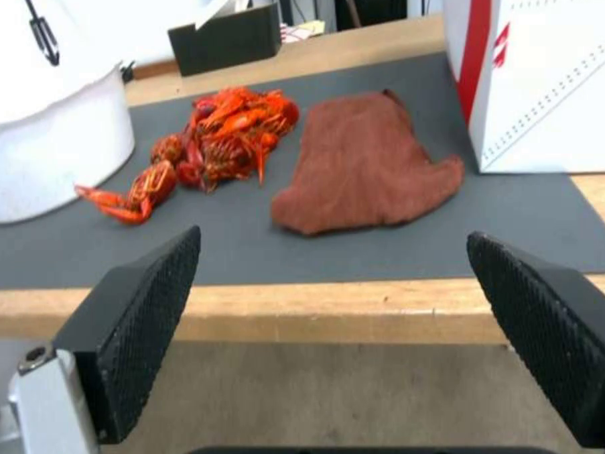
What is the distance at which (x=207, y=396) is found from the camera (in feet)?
3.698

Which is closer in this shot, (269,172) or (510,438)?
(269,172)

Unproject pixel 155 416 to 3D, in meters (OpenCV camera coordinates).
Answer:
(-0.495, 0.477, 1.107)

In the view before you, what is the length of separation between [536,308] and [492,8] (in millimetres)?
222

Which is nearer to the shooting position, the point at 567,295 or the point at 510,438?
the point at 567,295

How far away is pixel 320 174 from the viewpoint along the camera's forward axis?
28.7 centimetres

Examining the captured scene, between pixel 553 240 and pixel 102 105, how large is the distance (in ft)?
1.557

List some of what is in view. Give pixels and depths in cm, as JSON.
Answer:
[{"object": "takeout bag", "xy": [545, 75], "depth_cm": 24.2}]

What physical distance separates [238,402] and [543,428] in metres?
0.892

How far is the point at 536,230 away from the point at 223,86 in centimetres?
57.6

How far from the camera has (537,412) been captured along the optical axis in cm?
92.2

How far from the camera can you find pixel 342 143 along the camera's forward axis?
0.317 m

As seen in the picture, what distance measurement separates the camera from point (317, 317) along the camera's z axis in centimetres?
22.0

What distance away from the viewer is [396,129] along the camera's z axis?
0.317 m

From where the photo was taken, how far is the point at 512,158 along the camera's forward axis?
0.277 m

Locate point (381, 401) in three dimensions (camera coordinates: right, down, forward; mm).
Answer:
(246, 407, 1020)

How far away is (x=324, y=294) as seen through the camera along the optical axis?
229 millimetres

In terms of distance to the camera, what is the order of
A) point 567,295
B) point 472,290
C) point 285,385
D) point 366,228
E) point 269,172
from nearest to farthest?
point 567,295, point 472,290, point 366,228, point 269,172, point 285,385
